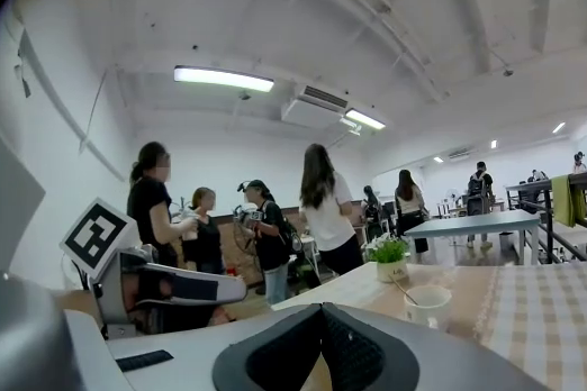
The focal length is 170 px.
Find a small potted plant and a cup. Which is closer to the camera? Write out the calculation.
Small potted plant: at (387, 251), depth ≈ 59.8 cm
Cup: at (427, 316), depth ≈ 25.3 cm
Depths: 25.3 < 59.8
Answer: cup
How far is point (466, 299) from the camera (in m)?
0.345
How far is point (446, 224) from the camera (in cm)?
149.6
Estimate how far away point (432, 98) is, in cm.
302.5
